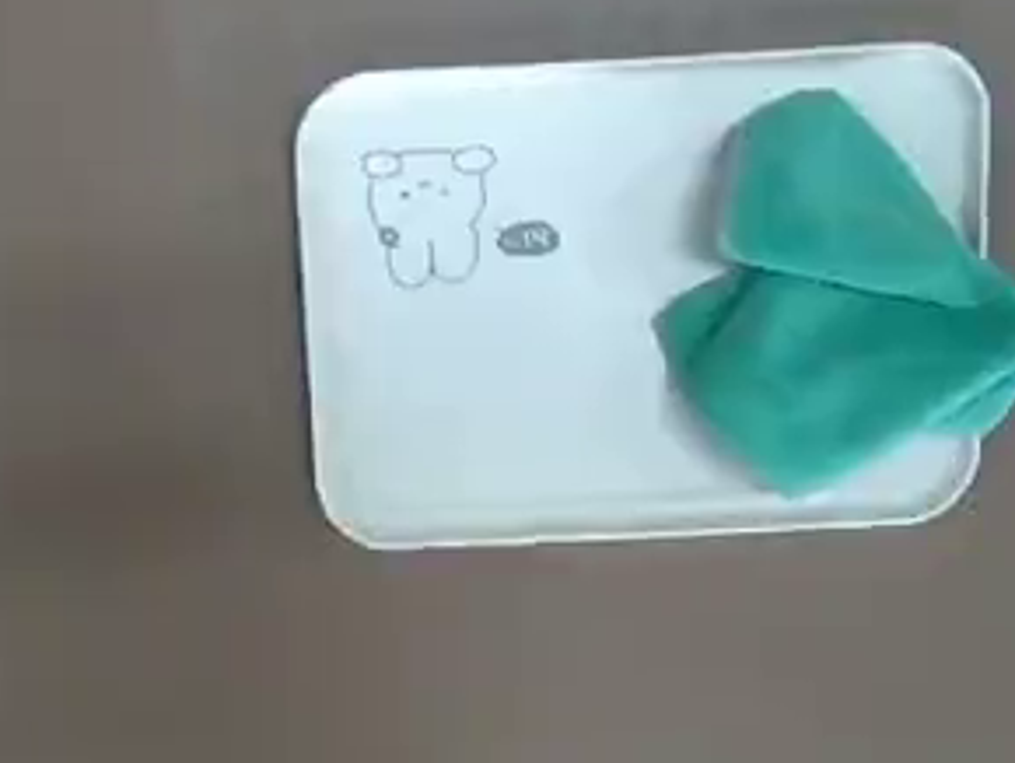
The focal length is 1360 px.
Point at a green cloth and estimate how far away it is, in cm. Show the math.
Location: (859, 330)
Edges: (711, 423), (936, 212)
Span in the image = √((936 - 711)² + (423 - 212)²) = 308 px
True span ≈ 13.0 cm
Depth = focal length · true span / span in the image = 1360 · 13.0 / 308 = 57.4 cm
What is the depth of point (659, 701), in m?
0.654
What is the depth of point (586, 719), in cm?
65.7
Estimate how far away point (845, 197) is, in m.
0.568
